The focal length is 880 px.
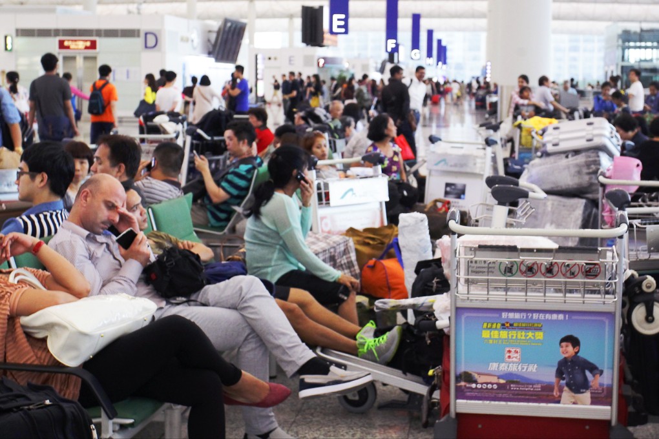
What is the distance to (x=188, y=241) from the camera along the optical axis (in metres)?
4.56

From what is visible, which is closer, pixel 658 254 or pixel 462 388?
pixel 462 388

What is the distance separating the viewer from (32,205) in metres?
3.93

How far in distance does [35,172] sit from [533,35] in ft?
48.2

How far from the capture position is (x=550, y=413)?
2.76 m

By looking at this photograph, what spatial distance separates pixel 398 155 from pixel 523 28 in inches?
409

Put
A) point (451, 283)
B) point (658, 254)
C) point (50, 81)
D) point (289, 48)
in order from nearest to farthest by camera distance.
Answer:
1. point (451, 283)
2. point (658, 254)
3. point (50, 81)
4. point (289, 48)

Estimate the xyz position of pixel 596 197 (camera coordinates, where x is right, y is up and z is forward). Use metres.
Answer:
(1.64, 0.13, 5.43)

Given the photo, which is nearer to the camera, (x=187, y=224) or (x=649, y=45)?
(x=187, y=224)

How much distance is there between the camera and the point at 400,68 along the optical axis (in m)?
11.7

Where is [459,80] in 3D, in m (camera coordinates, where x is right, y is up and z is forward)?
(10.67, 11.46, 72.56)

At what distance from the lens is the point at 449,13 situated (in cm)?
4547

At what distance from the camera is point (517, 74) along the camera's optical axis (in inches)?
676

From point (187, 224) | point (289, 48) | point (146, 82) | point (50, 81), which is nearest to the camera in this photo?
point (187, 224)

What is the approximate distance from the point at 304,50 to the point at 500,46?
20543mm

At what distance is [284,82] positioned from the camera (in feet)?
89.7

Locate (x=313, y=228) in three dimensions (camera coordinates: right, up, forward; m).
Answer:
(-0.10, -0.05, 5.49)

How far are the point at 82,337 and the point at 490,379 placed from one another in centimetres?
126

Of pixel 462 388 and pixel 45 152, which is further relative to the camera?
pixel 45 152

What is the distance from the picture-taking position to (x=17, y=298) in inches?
108

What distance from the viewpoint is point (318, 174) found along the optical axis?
19.9ft

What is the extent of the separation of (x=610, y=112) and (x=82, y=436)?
50.6 feet

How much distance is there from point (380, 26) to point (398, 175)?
160ft
